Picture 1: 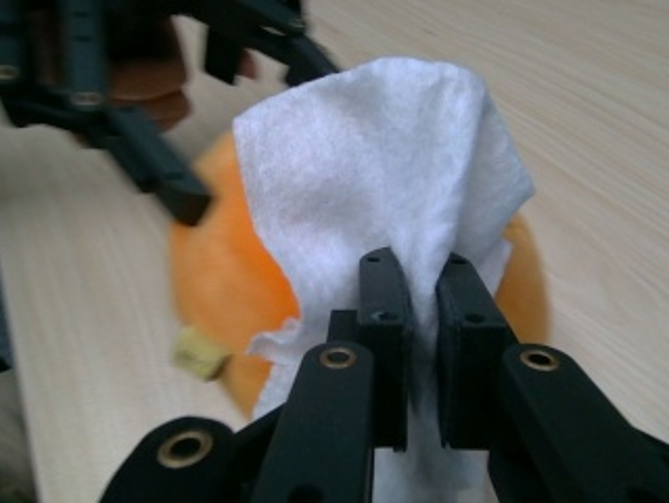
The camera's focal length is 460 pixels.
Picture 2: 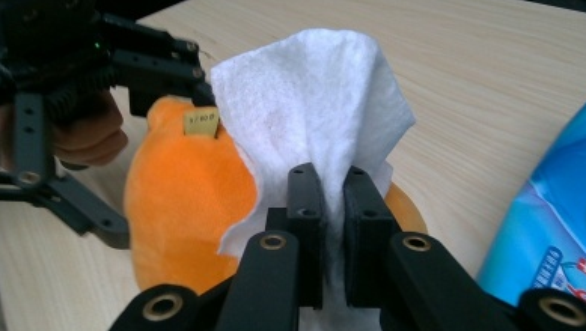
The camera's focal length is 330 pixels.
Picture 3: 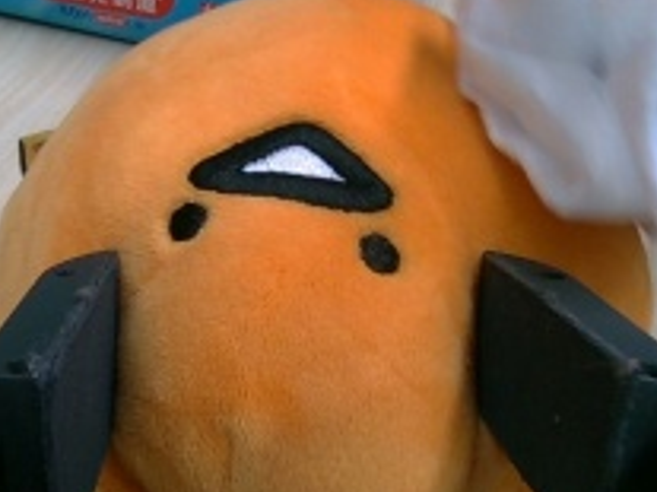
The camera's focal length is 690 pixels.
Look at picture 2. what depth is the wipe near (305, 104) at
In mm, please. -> The wipe near (305, 104) sits about 107 mm away.
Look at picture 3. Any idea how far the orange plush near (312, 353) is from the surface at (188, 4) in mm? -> About 208 mm apart.
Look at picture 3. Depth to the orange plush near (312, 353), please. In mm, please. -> Close to 87 mm.
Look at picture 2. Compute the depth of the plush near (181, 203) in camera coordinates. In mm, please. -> Approximately 108 mm.
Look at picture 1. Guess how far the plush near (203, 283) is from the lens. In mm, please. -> 139 mm from the camera.
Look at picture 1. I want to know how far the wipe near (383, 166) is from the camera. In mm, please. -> Roughly 105 mm.
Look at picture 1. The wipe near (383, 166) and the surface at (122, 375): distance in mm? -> About 164 mm.
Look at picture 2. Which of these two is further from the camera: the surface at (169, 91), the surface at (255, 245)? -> The surface at (169, 91) is deeper.
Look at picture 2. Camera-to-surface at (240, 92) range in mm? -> It's about 113 mm away.
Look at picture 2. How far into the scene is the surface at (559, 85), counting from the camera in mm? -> Somewhere near 294 mm.
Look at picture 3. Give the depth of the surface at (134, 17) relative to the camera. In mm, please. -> The depth is 265 mm.
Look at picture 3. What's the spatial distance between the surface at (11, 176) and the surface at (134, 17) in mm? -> They're about 86 mm apart.
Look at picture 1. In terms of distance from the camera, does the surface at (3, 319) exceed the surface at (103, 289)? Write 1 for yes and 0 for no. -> 1
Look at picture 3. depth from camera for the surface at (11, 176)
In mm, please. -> Depth: 219 mm.
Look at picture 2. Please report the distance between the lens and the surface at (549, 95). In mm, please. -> Looks like 286 mm.
